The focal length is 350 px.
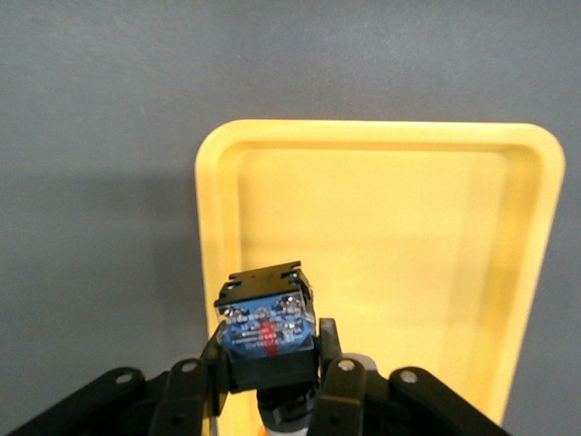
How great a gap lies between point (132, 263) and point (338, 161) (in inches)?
7.79

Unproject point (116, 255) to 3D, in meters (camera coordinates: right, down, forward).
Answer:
(-0.153, 0.032, 0.304)

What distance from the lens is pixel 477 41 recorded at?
253 mm

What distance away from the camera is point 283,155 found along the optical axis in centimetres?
27.4

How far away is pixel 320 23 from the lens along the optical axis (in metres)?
0.249

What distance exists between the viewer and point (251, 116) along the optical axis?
268mm

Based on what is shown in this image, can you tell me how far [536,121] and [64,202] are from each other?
384 mm

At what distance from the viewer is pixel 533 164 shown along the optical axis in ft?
0.848

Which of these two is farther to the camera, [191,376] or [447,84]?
[447,84]

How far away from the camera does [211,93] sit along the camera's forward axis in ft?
0.863

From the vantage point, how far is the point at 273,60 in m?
0.256

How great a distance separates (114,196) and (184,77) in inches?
4.43

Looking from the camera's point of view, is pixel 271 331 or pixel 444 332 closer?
pixel 271 331

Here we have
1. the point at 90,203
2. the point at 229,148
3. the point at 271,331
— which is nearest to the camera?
the point at 271,331

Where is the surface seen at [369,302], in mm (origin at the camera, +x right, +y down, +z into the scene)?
(68, 74, 315)

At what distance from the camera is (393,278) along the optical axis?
1.012 ft

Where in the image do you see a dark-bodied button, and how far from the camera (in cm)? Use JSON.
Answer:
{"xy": [265, 328], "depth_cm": 13.2}

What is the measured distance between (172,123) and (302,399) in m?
0.218
